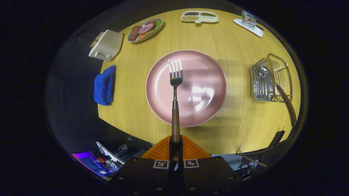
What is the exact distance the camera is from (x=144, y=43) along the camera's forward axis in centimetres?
28.5

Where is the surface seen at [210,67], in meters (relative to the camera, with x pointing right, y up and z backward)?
(0.081, 0.088, -0.189)

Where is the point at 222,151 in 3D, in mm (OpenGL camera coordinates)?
(130, -168, -180)

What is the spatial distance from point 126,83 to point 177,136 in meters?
0.304

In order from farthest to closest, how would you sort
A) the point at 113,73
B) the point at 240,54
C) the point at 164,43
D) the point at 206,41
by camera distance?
the point at 113,73, the point at 164,43, the point at 206,41, the point at 240,54

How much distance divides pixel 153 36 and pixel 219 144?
507 mm

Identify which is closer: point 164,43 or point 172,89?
point 172,89

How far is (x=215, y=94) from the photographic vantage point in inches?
7.42

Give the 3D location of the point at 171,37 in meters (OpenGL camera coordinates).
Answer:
(-0.020, 0.259, -0.242)

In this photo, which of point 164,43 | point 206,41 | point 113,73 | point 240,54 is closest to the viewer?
point 240,54

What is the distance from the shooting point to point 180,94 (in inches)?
8.72

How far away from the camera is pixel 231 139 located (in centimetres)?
17.5

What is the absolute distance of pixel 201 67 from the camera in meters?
0.201

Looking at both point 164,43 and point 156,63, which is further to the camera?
point 164,43

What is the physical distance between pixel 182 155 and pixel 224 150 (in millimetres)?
185

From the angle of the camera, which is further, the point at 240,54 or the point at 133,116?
the point at 133,116

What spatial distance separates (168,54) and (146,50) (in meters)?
0.146

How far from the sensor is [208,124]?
0.200 metres

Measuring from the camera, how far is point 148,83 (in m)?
0.226

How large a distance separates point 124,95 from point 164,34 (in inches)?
12.63

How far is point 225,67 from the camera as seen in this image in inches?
7.38

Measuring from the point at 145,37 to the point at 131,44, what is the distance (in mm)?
117

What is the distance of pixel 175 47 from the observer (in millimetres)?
236
